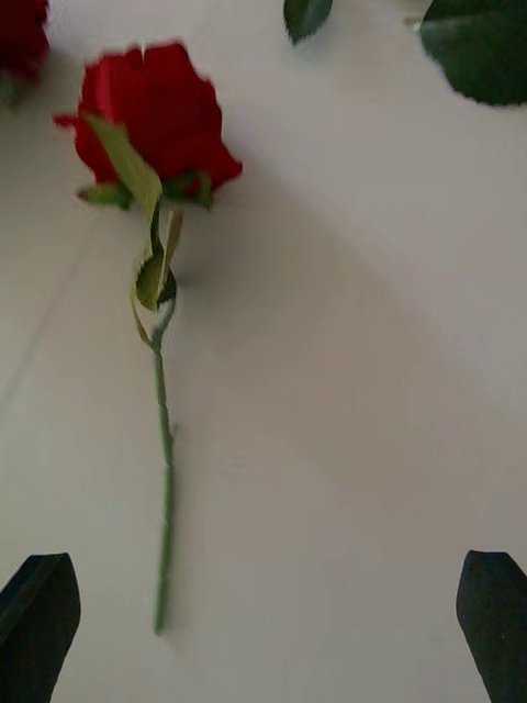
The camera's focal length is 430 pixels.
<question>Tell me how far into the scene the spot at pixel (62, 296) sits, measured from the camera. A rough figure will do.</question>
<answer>27 centimetres</answer>
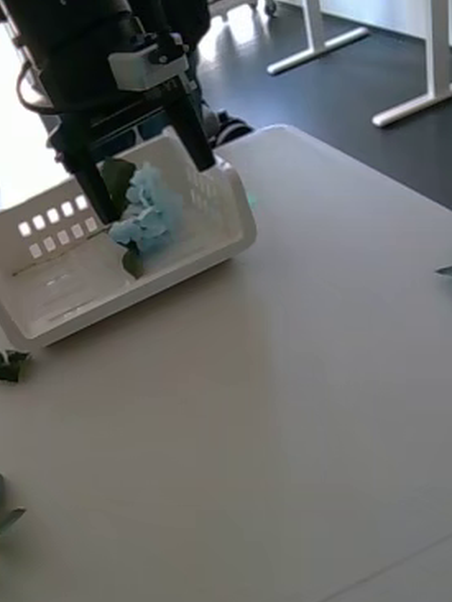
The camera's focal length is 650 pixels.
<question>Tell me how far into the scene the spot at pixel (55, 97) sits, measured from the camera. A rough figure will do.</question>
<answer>50 centimetres</answer>
